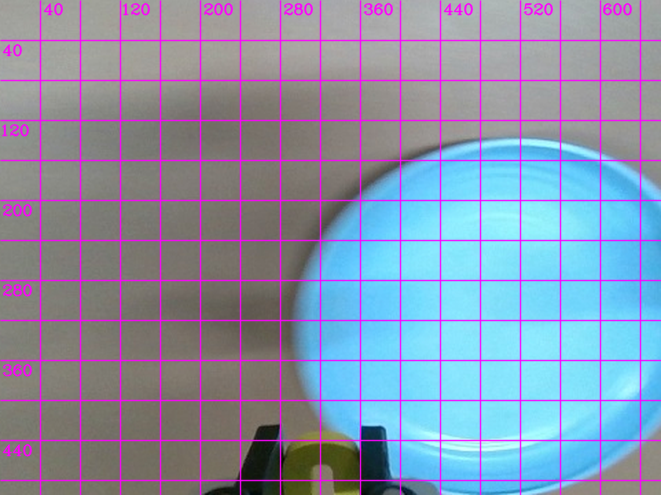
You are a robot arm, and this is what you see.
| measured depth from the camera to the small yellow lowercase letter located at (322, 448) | 13.9 cm |
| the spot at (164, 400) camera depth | 30.6 cm |
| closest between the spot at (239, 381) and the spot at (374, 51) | The spot at (374, 51) |
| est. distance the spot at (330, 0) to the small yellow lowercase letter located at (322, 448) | 18.9 cm |
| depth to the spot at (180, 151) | 26.1 cm |
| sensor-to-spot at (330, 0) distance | 23.7 cm |
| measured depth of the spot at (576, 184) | 24.6 cm |
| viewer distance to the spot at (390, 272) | 26.9 cm |
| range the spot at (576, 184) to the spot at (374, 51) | 11.3 cm |
